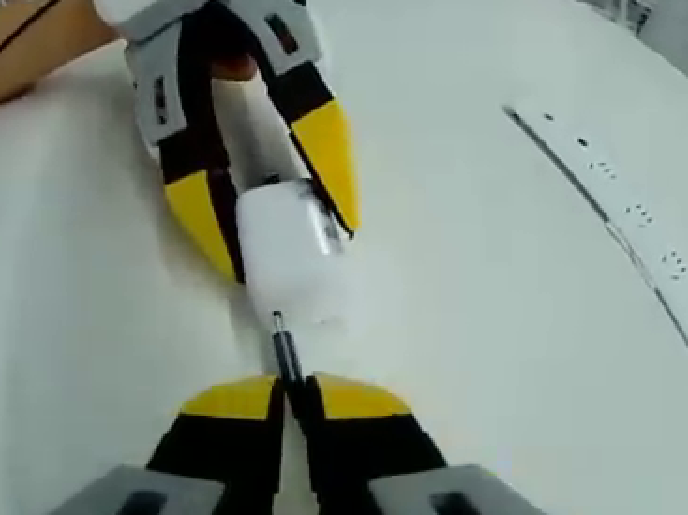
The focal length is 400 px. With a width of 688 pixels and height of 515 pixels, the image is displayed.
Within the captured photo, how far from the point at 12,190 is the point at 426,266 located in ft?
0.809

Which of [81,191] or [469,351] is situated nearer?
[469,351]

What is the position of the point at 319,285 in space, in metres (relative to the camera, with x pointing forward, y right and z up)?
(0.137, -0.008, -0.010)

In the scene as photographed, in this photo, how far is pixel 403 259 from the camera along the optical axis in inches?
7.16

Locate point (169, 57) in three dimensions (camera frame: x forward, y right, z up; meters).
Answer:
(0.152, -0.079, 0.092)

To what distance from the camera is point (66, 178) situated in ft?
0.625

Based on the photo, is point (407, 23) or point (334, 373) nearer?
point (334, 373)

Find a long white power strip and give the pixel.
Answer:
(647, 263)

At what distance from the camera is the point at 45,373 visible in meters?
0.125

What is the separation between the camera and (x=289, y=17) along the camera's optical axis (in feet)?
0.476

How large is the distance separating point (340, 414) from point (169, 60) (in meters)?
0.162

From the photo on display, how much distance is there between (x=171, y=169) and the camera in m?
0.150

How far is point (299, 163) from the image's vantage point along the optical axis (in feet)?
0.705

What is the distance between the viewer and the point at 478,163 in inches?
9.06

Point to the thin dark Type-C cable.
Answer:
(282, 353)

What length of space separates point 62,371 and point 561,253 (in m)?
0.244

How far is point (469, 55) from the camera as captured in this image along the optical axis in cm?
33.6

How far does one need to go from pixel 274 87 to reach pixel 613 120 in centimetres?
32.8

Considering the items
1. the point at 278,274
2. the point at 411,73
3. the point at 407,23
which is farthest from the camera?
the point at 407,23

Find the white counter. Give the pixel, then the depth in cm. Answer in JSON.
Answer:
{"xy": [10, 319], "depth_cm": 13.4}
